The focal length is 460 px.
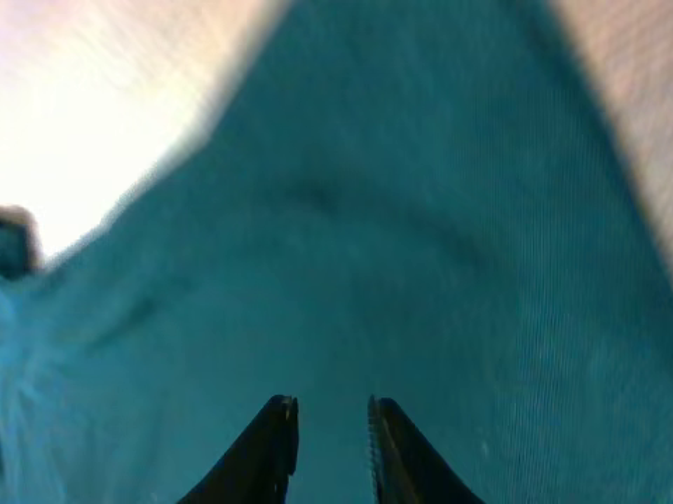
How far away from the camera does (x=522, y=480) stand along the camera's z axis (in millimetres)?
137

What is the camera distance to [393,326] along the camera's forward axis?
170 millimetres

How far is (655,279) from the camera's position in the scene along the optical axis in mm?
114

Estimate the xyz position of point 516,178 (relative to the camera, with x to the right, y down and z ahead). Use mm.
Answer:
(52, -21, 132)

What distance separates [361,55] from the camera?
16.0 centimetres

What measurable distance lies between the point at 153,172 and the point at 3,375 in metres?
0.319

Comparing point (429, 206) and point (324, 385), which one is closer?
point (429, 206)

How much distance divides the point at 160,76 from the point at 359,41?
12.3 centimetres

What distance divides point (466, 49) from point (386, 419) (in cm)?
11.2

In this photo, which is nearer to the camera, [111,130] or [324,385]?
[324,385]

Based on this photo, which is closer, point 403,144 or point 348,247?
point 403,144

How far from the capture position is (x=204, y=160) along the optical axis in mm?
216

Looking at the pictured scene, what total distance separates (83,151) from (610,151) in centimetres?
29.2

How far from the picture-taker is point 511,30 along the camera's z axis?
0.425 feet

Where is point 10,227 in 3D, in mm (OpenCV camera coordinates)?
(-274, -21, 377)

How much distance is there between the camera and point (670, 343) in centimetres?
11.3

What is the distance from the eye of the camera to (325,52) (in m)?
0.169

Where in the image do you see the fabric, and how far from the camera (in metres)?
(421, 252), 0.154 metres
